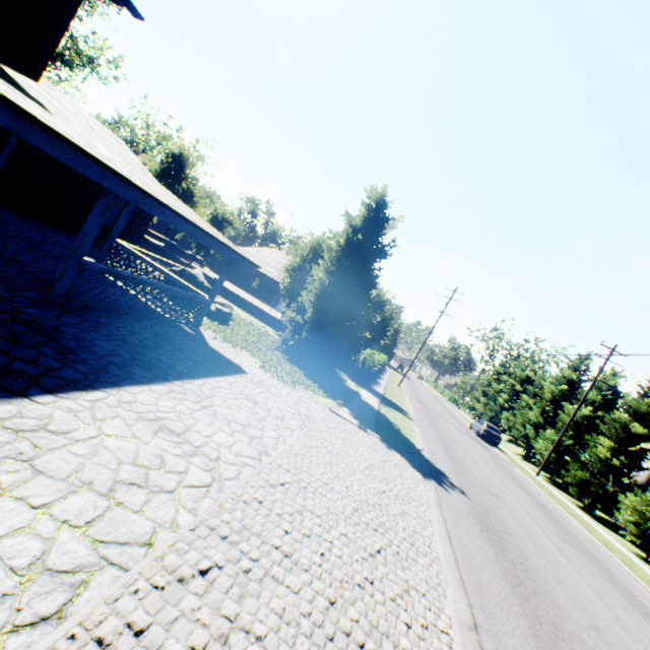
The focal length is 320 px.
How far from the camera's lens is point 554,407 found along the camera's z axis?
3228 centimetres

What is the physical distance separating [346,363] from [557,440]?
68.0 feet

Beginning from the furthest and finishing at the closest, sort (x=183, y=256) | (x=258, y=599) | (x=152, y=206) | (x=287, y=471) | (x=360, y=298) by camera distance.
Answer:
(x=183, y=256)
(x=360, y=298)
(x=152, y=206)
(x=287, y=471)
(x=258, y=599)

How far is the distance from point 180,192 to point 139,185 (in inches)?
951

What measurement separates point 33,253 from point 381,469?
1109 centimetres

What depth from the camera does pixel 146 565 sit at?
2.76 m

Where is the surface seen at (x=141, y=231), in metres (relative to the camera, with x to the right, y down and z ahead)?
(-10.59, -5.43, 18.78)

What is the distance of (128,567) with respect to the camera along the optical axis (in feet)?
8.80

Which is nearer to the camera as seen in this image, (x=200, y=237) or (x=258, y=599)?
(x=258, y=599)

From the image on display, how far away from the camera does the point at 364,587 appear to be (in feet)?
12.6

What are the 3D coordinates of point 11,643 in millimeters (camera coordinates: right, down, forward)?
(-1854, 1884, 1923)

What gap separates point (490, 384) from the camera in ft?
178

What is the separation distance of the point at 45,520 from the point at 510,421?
44161 millimetres

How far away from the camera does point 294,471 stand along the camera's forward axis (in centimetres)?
560

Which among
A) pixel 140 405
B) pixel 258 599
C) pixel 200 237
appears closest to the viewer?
pixel 258 599

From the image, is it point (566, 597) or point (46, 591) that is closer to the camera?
point (46, 591)

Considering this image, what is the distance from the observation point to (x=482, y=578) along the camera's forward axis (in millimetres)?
5715

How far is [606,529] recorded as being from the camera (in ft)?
65.1

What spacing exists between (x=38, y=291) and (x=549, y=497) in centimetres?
2502

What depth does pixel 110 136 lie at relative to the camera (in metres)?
18.6

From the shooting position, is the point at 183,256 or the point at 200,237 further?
the point at 183,256

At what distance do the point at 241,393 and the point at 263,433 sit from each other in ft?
5.38

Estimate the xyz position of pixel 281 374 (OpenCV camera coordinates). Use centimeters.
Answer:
(-154, 176, 1159)
